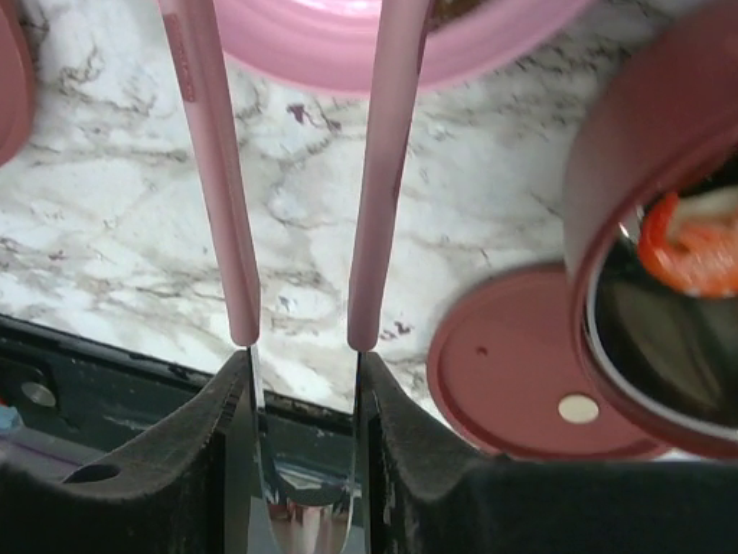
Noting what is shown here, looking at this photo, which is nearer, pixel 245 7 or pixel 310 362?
pixel 245 7

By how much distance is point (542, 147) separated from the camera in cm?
24.3

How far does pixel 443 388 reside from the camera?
330 millimetres

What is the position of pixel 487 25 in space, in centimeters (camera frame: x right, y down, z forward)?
(4.1, -8.8, 20.0)

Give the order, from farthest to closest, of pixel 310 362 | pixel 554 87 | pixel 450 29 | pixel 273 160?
pixel 310 362 → pixel 273 160 → pixel 554 87 → pixel 450 29

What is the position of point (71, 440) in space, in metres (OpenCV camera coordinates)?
(-0.274, 0.151, 0.500)

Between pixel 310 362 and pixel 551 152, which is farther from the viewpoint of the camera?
pixel 310 362

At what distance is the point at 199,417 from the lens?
9.5cm

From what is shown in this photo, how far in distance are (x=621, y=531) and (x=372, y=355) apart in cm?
10.7

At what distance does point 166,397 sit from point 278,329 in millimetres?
140

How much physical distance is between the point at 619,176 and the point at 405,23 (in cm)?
9.1

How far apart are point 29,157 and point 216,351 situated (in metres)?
0.162

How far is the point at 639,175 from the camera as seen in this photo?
146 mm

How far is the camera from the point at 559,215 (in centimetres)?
26.2

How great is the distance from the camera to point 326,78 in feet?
0.711

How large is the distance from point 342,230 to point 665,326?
0.495 feet

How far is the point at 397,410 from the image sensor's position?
99mm

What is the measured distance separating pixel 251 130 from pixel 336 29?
0.218ft

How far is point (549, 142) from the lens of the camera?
0.240 meters

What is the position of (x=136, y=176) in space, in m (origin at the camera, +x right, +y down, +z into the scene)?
(-0.124, -0.053, 0.294)

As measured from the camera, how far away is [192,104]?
0.291 feet

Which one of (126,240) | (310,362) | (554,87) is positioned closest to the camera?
(554,87)

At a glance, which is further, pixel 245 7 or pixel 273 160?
pixel 273 160
